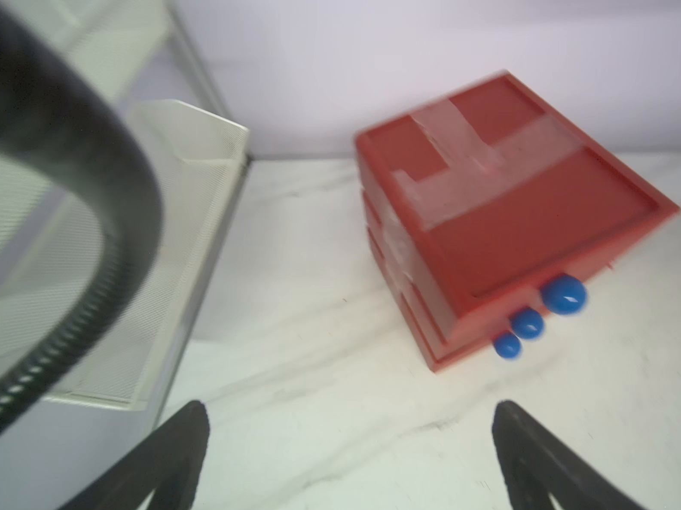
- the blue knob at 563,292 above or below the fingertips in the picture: above
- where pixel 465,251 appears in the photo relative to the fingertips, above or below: above
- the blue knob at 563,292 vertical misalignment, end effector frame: down by 3 cm
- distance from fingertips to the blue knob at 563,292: 20 cm
